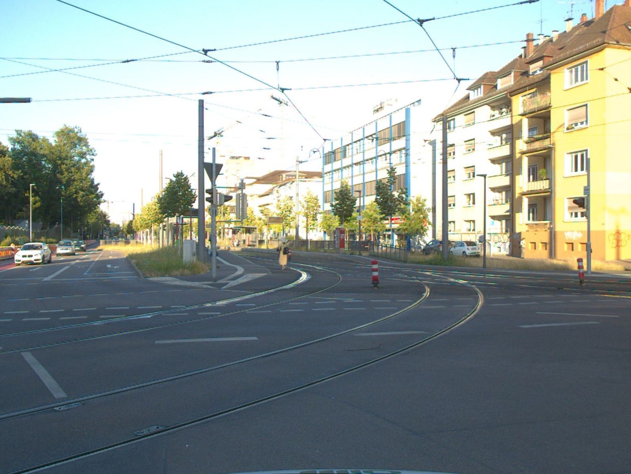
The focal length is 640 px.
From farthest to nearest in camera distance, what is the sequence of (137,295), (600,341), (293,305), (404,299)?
1. (137,295)
2. (404,299)
3. (293,305)
4. (600,341)

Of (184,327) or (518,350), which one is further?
(184,327)

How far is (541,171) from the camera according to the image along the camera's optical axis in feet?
174

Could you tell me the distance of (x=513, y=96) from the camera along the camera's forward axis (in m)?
61.0

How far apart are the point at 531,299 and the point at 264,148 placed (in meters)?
17.1

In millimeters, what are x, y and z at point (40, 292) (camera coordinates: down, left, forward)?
(1624, 8441, 19608)

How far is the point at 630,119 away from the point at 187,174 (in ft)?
106

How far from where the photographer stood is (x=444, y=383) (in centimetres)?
680

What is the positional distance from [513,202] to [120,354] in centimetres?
5698

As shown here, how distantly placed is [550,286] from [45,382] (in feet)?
50.6

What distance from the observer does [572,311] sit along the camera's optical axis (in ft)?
41.4

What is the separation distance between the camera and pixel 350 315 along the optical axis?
1260 centimetres

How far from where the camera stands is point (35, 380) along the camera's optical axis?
22.9 feet

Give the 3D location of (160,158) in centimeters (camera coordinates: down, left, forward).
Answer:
(-743, 1549, 6373)

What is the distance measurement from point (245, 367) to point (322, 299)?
817 cm

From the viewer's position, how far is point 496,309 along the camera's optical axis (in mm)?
13335

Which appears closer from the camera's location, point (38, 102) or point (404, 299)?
point (404, 299)

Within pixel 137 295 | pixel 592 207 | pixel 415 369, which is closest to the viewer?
pixel 415 369

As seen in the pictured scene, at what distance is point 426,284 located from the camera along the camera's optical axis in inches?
793

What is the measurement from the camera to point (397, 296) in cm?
1621

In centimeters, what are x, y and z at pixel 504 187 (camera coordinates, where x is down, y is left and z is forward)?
(-470, -1910, 6409)

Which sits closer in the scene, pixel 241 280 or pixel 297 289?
pixel 297 289

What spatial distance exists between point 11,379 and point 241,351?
113 inches
